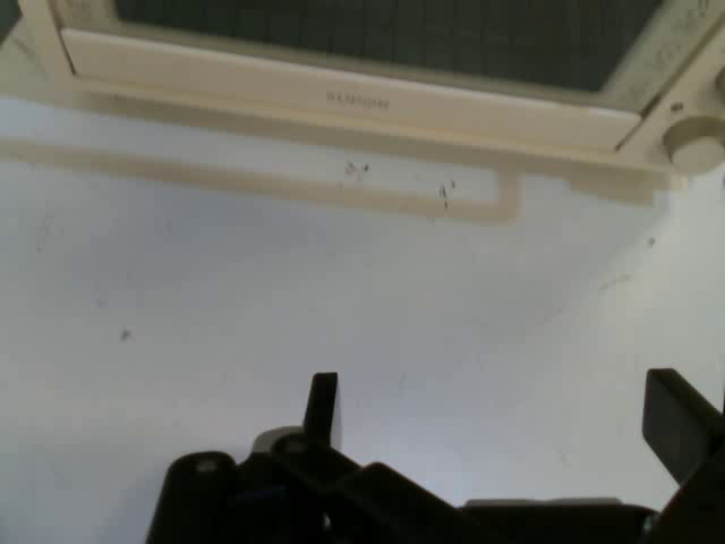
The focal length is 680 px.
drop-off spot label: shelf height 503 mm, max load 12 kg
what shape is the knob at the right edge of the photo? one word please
round
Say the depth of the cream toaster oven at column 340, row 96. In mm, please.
Approx. 479mm
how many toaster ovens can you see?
there's one toaster oven.
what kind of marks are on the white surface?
it has a few small dark specks and scuffs scattered on it.
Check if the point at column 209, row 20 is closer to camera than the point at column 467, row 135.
Yes
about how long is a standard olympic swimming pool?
an olympic swimming pool is 50 meters long.
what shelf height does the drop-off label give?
the label gives a shelf height of 503 mm.
